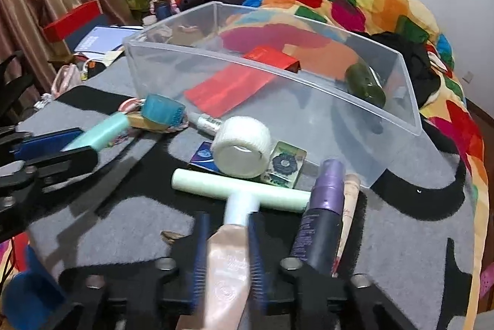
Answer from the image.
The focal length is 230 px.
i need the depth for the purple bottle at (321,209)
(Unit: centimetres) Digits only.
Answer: 11.8
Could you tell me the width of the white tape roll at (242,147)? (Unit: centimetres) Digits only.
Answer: 3.8
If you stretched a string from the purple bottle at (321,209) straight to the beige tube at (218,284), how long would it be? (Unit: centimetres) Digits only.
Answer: 6.8
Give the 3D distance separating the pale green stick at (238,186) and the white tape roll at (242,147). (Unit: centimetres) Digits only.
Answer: 2.8
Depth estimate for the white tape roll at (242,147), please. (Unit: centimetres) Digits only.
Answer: 14.2
